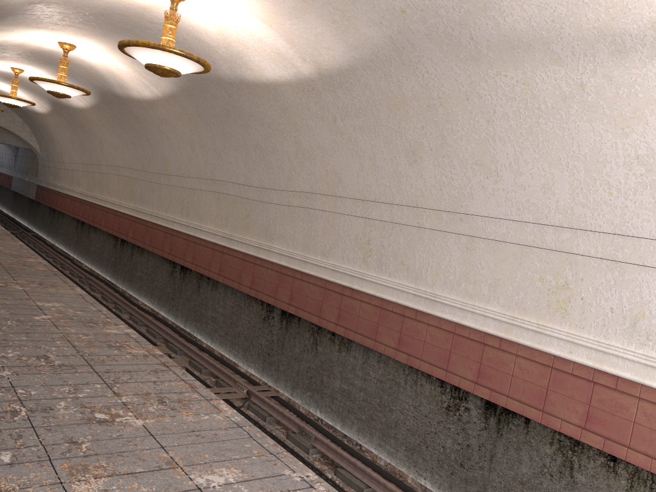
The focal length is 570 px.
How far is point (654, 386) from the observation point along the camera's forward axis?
469 centimetres

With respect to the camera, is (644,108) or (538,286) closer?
(644,108)

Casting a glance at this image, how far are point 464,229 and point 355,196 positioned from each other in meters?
1.84

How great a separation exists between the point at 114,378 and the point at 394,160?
390cm

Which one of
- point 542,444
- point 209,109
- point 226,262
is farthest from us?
point 226,262

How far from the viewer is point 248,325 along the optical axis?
990 centimetres

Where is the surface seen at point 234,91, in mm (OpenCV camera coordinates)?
(-1426, -2341, 8630)

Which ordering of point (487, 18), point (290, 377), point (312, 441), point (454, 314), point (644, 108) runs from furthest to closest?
point (290, 377), point (312, 441), point (454, 314), point (487, 18), point (644, 108)

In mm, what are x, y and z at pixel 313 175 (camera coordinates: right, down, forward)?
(-210, -1022, 8278)

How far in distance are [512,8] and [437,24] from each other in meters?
0.78

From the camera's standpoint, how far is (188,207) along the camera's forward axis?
12.1 m

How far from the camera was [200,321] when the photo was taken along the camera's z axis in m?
11.3

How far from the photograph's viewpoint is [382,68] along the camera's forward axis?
19.6 ft

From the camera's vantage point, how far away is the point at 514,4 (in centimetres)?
435

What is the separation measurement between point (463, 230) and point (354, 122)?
1.94 meters

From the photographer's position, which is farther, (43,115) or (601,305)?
(43,115)

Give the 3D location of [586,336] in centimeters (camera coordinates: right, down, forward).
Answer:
(236, 82, 519)

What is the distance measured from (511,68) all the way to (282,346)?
569cm

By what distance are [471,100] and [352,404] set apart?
4.29 m

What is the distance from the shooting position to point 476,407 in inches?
242

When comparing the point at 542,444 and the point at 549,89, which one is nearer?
the point at 549,89

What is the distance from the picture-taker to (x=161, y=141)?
1235cm

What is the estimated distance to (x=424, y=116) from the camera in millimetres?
6070
